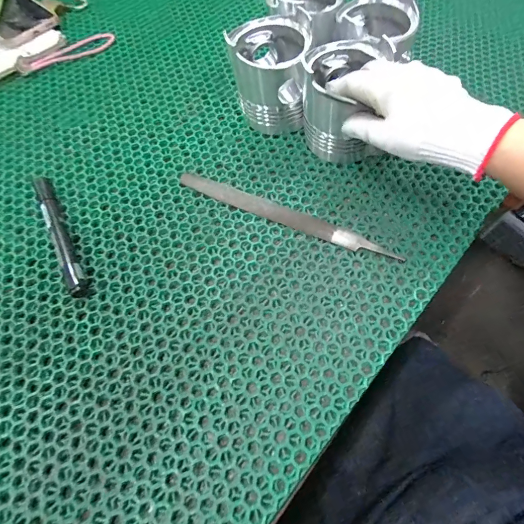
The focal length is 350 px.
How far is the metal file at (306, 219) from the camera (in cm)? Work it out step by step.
Edges: (180, 177), (405, 261)
Actual span ~ 23.9 cm
Apparent span = sqrt((405 - 180)**2 + (261 - 177)**2) = 240 px
Distance = focal length * actual span / apparent span = 350 * 23.9 / 240 = 34.9 cm
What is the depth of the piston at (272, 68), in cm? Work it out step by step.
Edges: (268, 15), (268, 134)
Actual span ~ 13.0 cm
Apparent span = 134 - 15 = 119 px
Distance = focal length * actual span / apparent span = 350 * 13.0 / 119 = 38.2 cm
